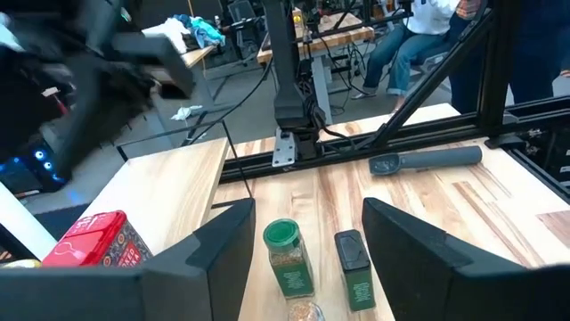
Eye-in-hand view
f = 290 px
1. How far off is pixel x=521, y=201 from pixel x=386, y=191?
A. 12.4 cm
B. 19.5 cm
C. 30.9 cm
B. 19.5 cm
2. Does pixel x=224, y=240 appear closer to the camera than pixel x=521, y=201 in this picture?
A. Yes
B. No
A. Yes
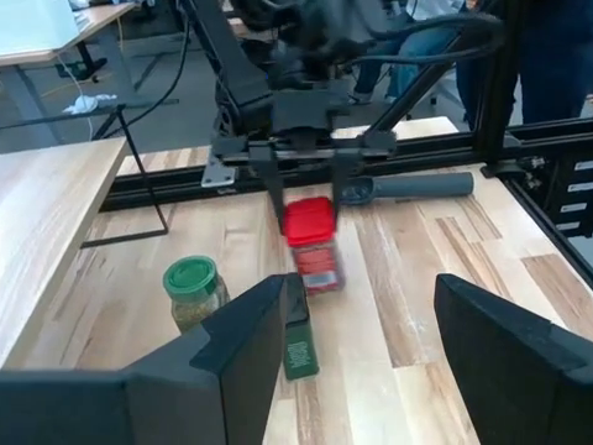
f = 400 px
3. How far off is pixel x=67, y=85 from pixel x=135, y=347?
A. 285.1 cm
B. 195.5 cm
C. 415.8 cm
C. 415.8 cm
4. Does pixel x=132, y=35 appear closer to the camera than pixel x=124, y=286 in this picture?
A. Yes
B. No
B. No
